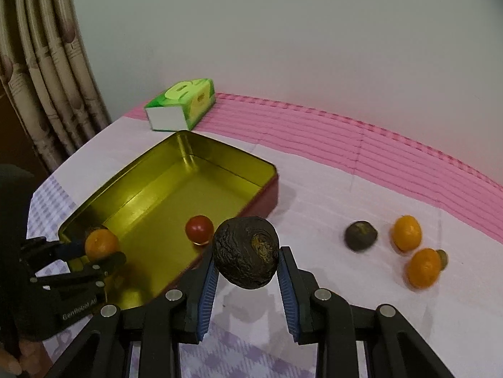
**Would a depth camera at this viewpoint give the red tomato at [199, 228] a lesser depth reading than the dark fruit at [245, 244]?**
No.

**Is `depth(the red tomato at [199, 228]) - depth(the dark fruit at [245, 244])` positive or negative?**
Positive.

